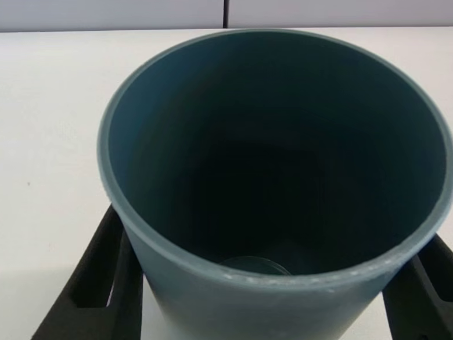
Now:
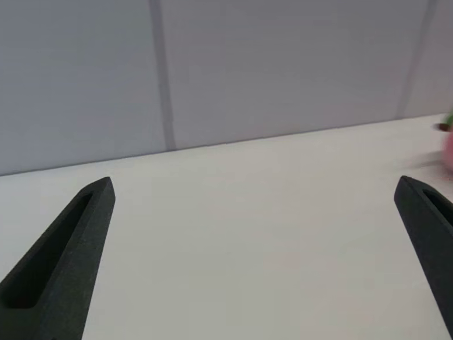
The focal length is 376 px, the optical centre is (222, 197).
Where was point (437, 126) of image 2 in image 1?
out of view
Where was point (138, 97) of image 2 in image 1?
out of view
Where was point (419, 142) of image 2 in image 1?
out of view
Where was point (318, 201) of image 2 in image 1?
out of view
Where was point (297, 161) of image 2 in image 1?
[447, 94]
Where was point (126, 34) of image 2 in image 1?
out of view
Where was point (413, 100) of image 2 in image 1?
out of view
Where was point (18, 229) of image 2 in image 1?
out of view
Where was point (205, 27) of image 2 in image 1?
out of view
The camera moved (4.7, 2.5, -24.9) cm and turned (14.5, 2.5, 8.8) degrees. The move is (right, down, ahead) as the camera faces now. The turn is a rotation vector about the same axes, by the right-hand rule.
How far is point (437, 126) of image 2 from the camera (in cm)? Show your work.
Match in image 1: out of view, so can't triangulate
Depth ~ 65.6 cm
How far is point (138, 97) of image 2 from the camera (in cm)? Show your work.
Match in image 1: out of view, so can't triangulate
Depth ~ 54.5 cm
